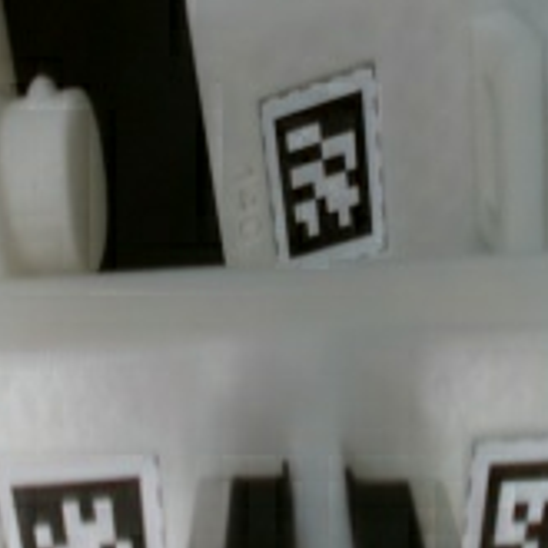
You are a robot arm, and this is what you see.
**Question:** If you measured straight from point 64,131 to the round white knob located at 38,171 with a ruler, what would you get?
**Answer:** 0.2 inches

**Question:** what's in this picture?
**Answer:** a blurry close-up of pale whitish surfaces with black and white square markers stuck on them, a rounded white piece at the left, and two dark gripper fingers at the bottom.

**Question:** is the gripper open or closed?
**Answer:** looks open

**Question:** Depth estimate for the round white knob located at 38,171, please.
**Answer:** 3.6 inches

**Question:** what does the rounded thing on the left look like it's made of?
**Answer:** white plastic, by the look of it

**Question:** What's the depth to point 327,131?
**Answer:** 4.6 inches

